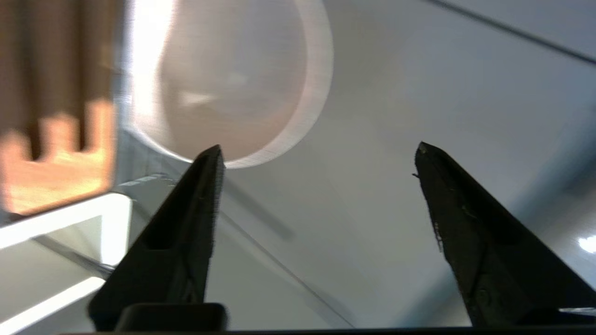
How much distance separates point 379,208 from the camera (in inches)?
11.13

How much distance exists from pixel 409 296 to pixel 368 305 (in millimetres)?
53

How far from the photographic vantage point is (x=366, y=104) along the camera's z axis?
0.257 metres

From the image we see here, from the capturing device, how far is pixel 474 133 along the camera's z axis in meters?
0.218

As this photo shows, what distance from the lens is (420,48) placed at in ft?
0.720

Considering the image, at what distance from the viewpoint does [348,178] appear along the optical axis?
0.956 feet

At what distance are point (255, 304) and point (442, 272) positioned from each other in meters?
0.290

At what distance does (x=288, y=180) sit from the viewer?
33.6cm

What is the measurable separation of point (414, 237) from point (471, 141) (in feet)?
0.329

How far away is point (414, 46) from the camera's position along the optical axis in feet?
0.727

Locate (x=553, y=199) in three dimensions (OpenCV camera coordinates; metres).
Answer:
(0.174, 0.019, 0.202)

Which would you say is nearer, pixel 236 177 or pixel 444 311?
pixel 444 311

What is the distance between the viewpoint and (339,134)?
0.281 m

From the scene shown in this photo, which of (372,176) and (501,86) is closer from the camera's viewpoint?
(501,86)

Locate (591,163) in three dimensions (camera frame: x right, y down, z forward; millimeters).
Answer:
(184, -5, 186)

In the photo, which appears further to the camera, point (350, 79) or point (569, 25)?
point (350, 79)

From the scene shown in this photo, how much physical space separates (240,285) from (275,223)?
154mm

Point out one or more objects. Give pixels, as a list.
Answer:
- bowl (233, 83)
